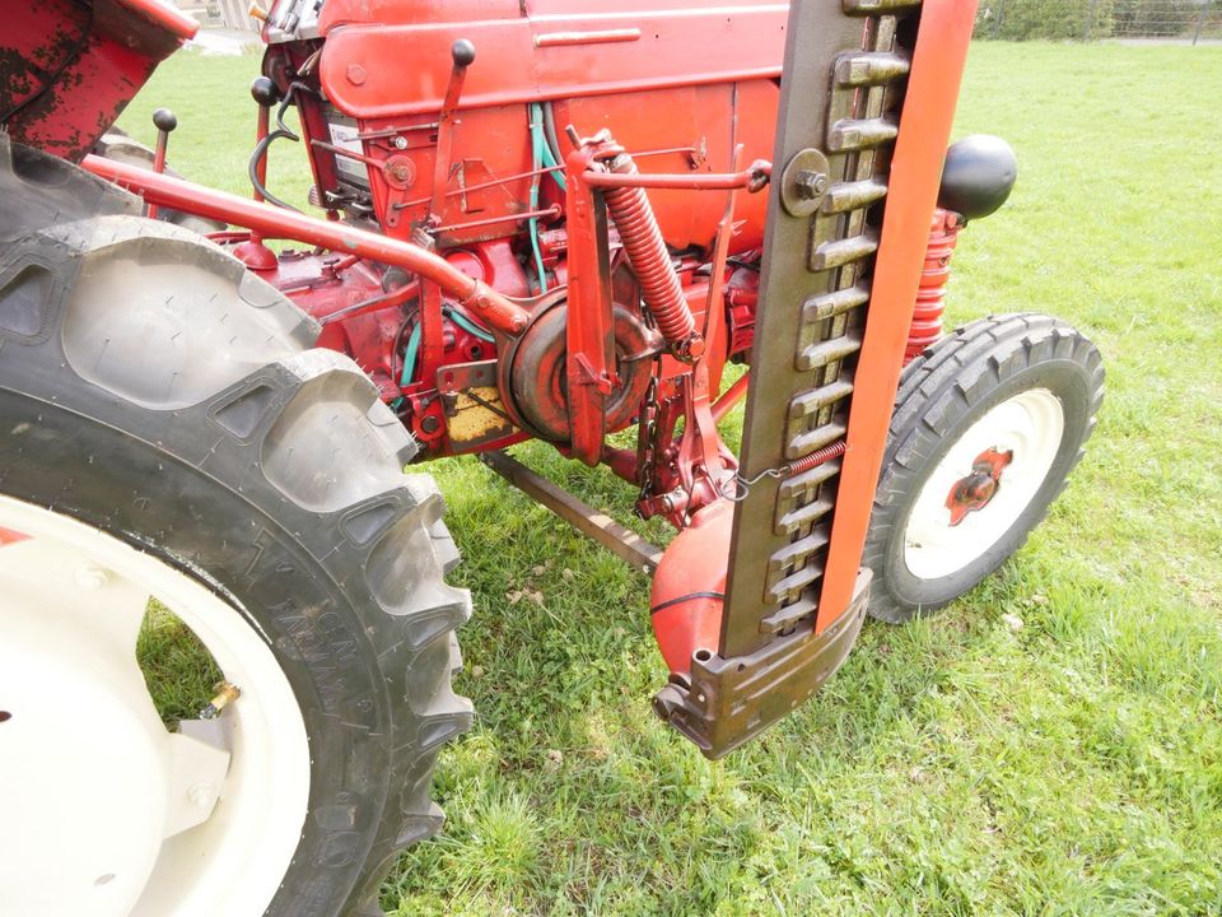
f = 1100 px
Operator: The white wheel disc at (1011, 493), the control lever at (448, 124): bigger?
Robot: the white wheel disc
Operator: The coil spring at (649, 260), the wheel hub cap: bigger?
Robot: the coil spring
Operator: Would you say the coil spring at (649, 260) is wider than 0.09 feet? Reply YES or NO.
Robot: YES
Operator: the depth at the white wheel disc at (1011, 493)? A rough figure will do.
Robot: around 7 feet
